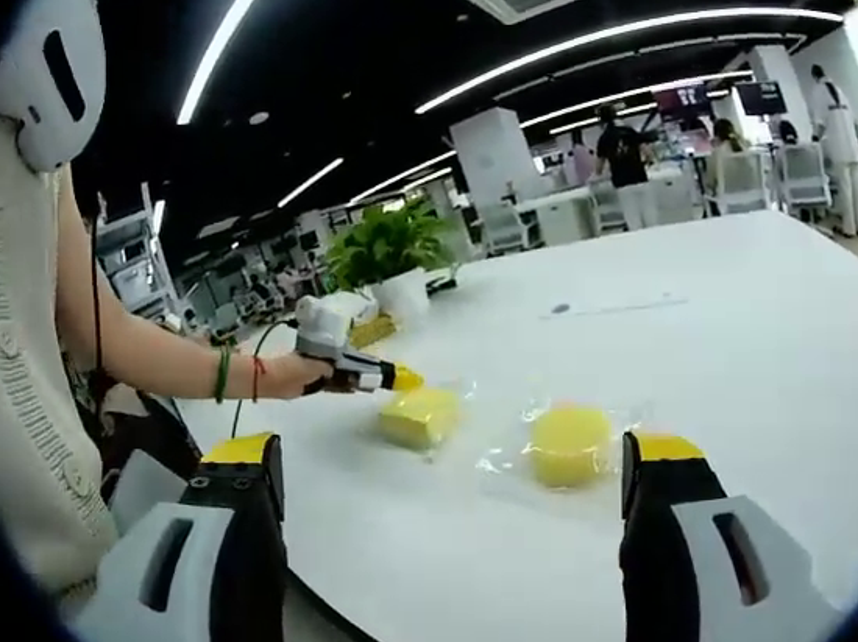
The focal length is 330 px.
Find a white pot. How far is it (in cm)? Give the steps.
Position in the image: (403, 298)
Opposite edges: (381, 308), (424, 290)
Span in the image = √((424 - 381)² + (308 - 290)²) = 47 px
True span ≈ 12.8 cm
Depth = focal length · true span / span in the image = 330 · 12.8 / 47 = 89.9 cm
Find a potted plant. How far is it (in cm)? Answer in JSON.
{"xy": [384, 253], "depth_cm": 78.6}
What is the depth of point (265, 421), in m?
0.553
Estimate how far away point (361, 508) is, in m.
0.290
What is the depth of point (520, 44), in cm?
307.9
